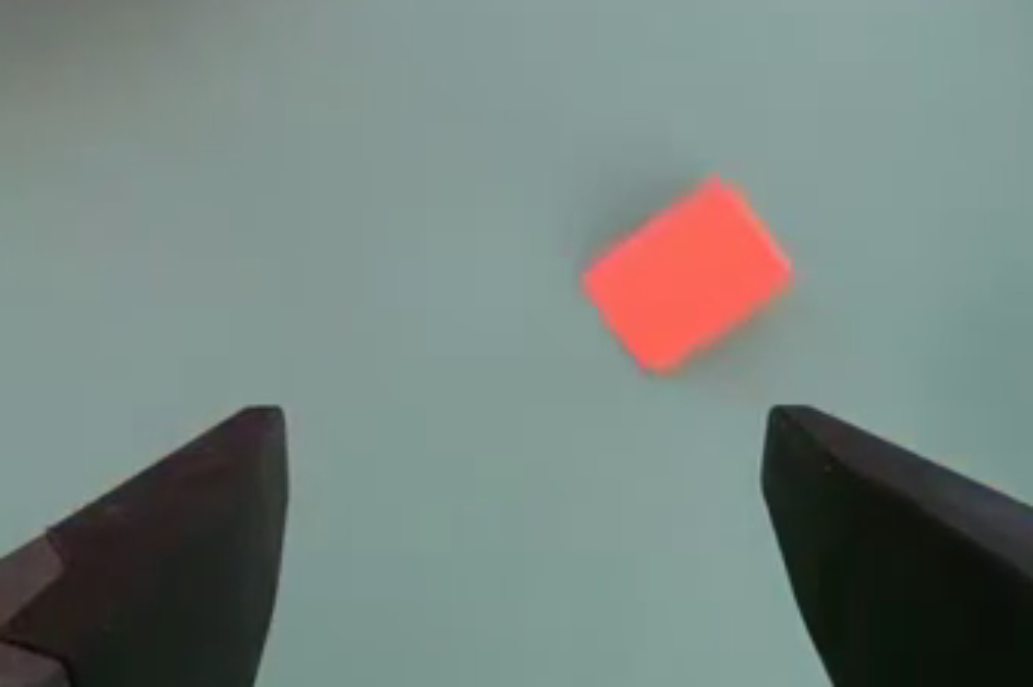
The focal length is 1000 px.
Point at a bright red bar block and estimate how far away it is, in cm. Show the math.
Position in the image: (694, 271)
Endpoints: (615, 329), (761, 223)
Apparent size = √((761 − 615)² + (329 − 223)²) = 180 px
True size ≈ 4.3 cm
Depth = focal length × true size / apparent size = 1000 × 4.3 / 180 = 23.9 cm
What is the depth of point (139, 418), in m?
0.199
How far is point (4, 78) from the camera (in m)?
0.213
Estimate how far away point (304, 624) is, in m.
0.197
